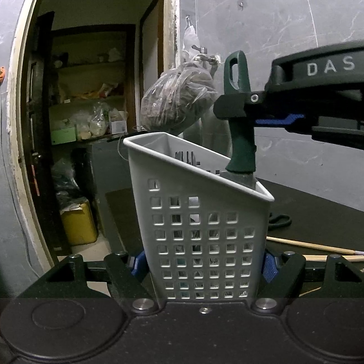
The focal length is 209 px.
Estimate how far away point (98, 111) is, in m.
1.670
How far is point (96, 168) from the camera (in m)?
1.068
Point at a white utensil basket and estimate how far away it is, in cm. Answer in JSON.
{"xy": [199, 223], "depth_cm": 10.3}
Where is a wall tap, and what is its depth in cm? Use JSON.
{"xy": [202, 57], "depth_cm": 68.7}
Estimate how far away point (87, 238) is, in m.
1.524
